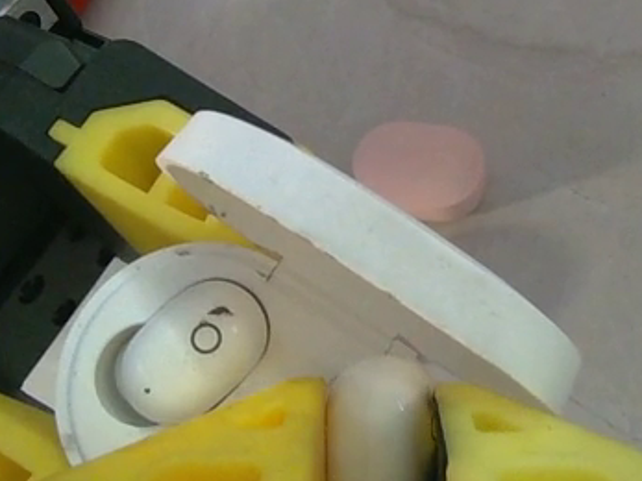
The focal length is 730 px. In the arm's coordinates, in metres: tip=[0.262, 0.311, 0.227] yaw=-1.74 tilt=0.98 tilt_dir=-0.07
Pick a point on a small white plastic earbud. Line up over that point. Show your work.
Small white plastic earbud: pixel (380, 413)
Where the gripper would land: (382, 421)
Offset right in the image ≈ 0.001 m
Offset up in the image ≈ -0.001 m
Image right, in the arm's axes = (cos(yaw), sin(yaw)) = (cos(-1.74), sin(-1.74)) = (-0.168, -0.986)
Image up, in the arm's axes = (-sin(yaw), cos(yaw)) = (0.986, -0.168)
Move = offset right × image right + offset up × image up = 0.001 × (-0.168, -0.986) + (-0.001) × (0.986, -0.168) = (-0.001, -0.001) m
Goal = tip + move = (0.262, 0.311) + (-0.001, -0.001) = (0.261, 0.310) m
Length of the move = √((-0.001)² + (-0.001)²) = 0.001 m
Already lined up (within 0.02 m)? 0.001 < 0.02, so yes
